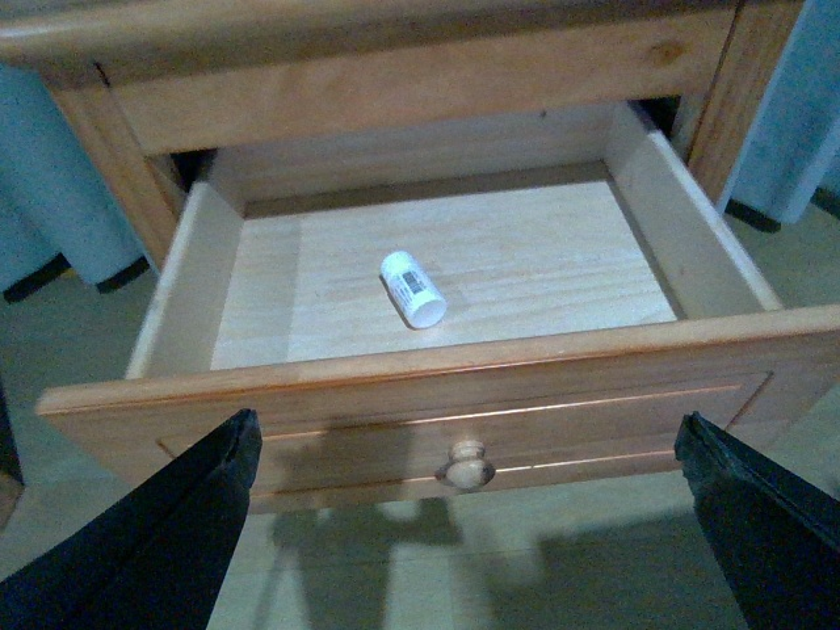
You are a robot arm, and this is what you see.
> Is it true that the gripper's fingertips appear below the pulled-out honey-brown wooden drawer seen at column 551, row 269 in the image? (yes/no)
Yes.
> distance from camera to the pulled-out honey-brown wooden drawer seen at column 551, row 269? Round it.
42 cm.
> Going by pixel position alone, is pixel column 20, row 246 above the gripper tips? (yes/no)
Yes.
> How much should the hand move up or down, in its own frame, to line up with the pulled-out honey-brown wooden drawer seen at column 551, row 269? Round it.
10 cm down.
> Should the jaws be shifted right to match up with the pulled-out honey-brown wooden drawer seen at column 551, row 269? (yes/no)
Yes.
